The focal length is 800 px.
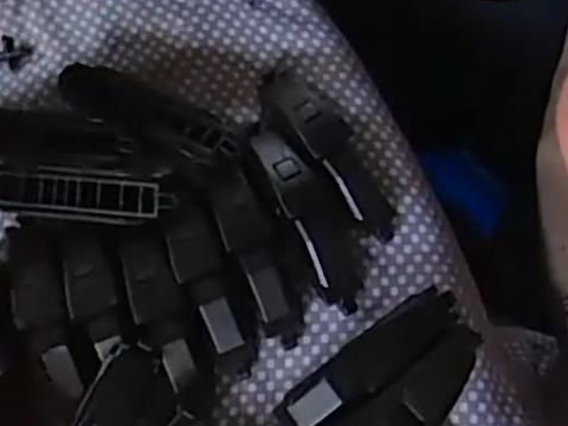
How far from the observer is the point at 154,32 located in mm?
336

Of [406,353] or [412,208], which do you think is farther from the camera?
[412,208]

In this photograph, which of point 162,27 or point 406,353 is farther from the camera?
point 162,27

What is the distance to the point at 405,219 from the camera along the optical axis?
12.30 inches

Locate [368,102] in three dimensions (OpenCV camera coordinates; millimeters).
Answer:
(35, -46, 326)

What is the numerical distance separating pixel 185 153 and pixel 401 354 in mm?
107

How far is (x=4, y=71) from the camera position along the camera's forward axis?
33.5 cm

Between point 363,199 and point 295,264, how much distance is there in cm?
3.6

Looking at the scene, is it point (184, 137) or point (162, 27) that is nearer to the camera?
point (184, 137)

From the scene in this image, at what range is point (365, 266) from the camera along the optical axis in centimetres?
30.9

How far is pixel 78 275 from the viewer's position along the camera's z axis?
0.294m

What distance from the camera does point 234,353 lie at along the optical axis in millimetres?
295

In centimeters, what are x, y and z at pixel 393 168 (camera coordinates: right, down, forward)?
(4.4, -1.8, 31.9)

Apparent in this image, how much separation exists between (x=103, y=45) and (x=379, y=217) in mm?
138

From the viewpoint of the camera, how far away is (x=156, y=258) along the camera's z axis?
0.960 feet

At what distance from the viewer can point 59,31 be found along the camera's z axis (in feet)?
1.113

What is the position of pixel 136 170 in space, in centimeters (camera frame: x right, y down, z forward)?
(-5.4, -1.6, 29.4)

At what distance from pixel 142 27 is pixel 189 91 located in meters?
0.036

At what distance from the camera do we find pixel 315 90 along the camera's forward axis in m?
0.327

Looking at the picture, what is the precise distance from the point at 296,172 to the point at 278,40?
68 mm

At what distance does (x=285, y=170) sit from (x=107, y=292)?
0.257 feet
